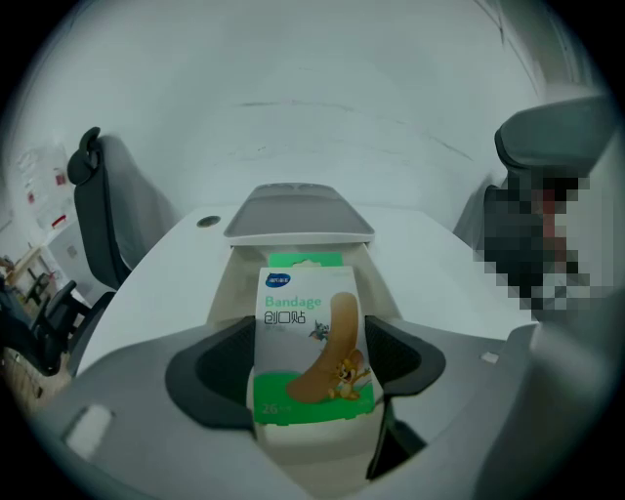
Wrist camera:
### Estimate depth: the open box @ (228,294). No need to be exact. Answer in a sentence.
I'd say 134 millimeters.

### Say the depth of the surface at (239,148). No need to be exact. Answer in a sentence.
The camera is 366 millimeters from the surface at (239,148).

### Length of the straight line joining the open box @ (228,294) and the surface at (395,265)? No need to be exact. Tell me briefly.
Looks like 288 millimeters.

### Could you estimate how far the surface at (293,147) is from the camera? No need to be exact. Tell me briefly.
392 millimeters.

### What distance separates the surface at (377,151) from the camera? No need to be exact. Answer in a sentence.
Its depth is about 421 millimeters.

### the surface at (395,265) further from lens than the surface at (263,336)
Yes.

